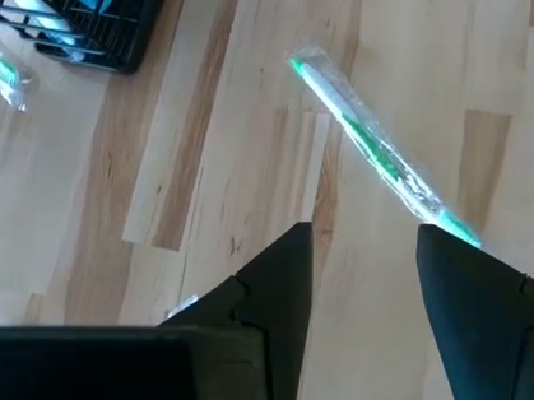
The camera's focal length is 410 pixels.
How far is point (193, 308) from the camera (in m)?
0.063
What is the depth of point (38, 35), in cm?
30.9
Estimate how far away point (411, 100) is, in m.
0.294
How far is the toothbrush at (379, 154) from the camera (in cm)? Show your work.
Real span ~ 2.1 cm
Endpoints: (369, 163), (393, 144)
Span in the image = sqrt((393 - 369)**2 + (163 - 144)**2) = 31 px
Depth = focal length * real span / span in the image = 410 * 2.1 / 31 = 27.8 cm
